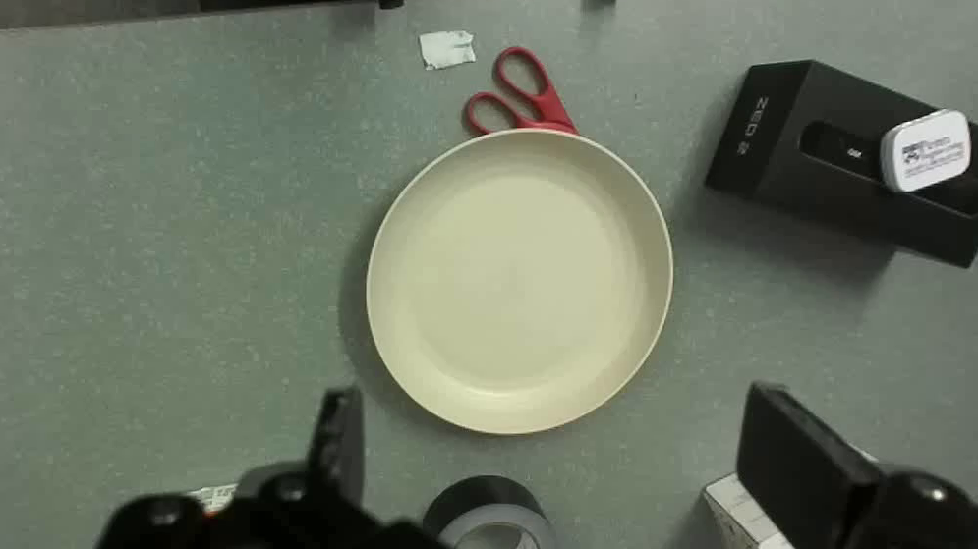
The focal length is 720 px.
Question: To pick up the plate, how wide is it across?
Answer: 25.2 centimeters

Question: Can you tell how far the plate is from the camera?
Answer: 60.5 centimeters

Question: Please report the distance between the lens and the tape at column 483, row 517.
Answer: 61.1 centimeters

